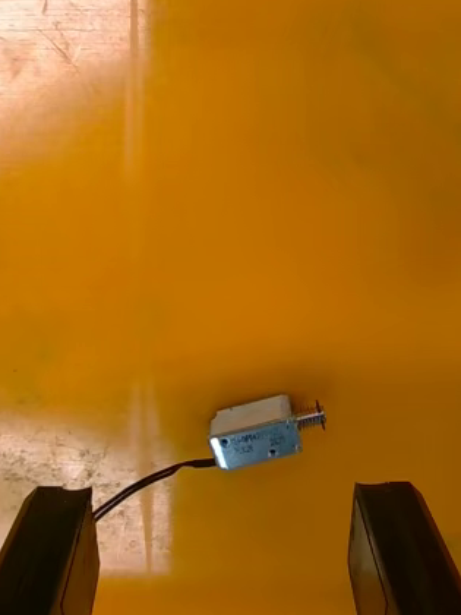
> How far is the surface at (313, 407) located from the surface at (147, 22) (millimetres)?
97 millimetres
> How far is the surface at (303, 131) located from the surface at (154, 37) (millimetres)?
38 millimetres
> How far is the surface at (337, 375) located from the surface at (369, 297) (millimetres)?
21 millimetres
> So how far away from us is the surface at (303, 131) in this picture (millimetres)?
123 millimetres
> Please tell me the depth of the surface at (442, 31) as seen from the camera. Report lengths in millimetres.
115 millimetres
> For this image, determine the depth of the surface at (337, 375). Report lengths in millimetres.
145 millimetres
